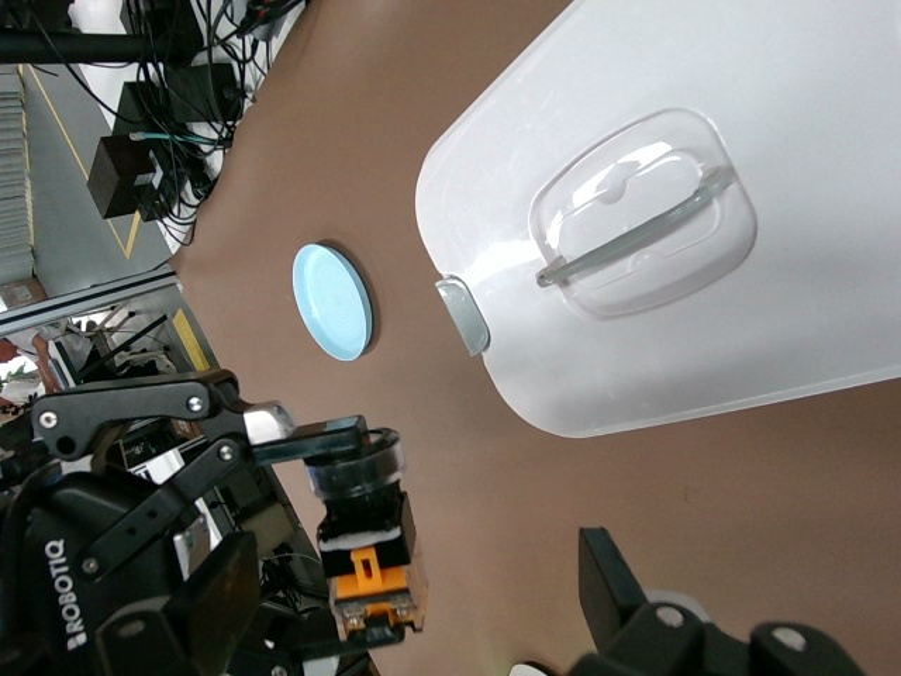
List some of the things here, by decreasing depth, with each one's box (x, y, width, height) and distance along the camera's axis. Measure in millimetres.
1. black box: [87, 135, 69, 83]; 1011 mm
2. black box: [113, 82, 46, 53]; 988 mm
3. black box: [165, 63, 76, 60]; 858 mm
4. light blue plate: [293, 245, 80, 116]; 831 mm
5. white plastic box: [417, 0, 484, 437]; 296 mm

